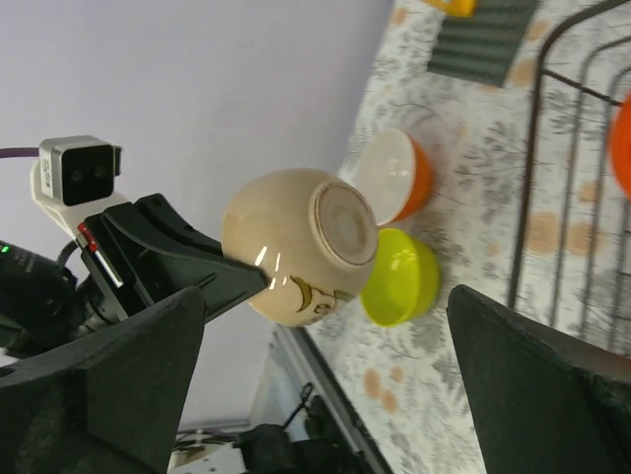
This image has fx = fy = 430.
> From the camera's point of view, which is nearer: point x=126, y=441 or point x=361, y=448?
point x=126, y=441
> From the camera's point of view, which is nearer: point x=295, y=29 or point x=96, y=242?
point x=96, y=242
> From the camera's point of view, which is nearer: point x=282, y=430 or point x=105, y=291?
point x=105, y=291
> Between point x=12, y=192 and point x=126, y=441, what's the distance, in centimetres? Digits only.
62.5
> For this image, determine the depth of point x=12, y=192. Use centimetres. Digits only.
58.6
